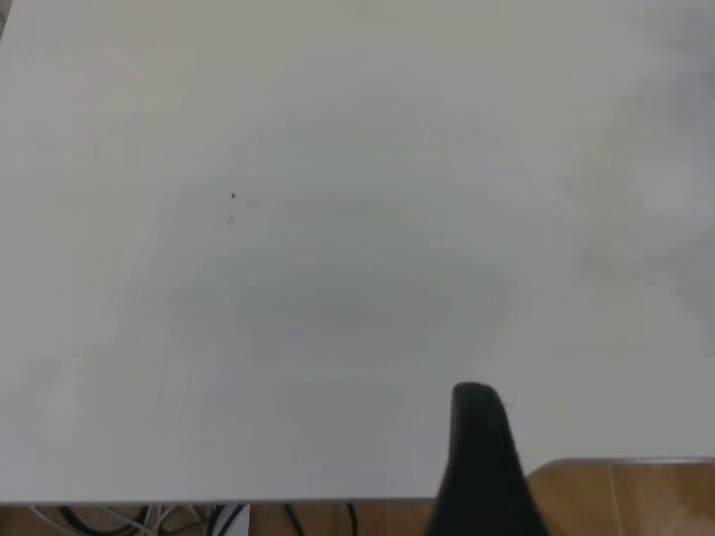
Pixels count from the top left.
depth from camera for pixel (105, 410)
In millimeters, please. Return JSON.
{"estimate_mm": 475}
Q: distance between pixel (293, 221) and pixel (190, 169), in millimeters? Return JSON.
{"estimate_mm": 98}
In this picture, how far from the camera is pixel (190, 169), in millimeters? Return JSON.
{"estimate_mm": 562}
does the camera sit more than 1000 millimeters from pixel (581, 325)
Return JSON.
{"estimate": false}
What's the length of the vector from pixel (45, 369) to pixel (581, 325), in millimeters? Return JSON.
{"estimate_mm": 388}
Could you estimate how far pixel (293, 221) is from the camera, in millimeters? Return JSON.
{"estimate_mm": 543}
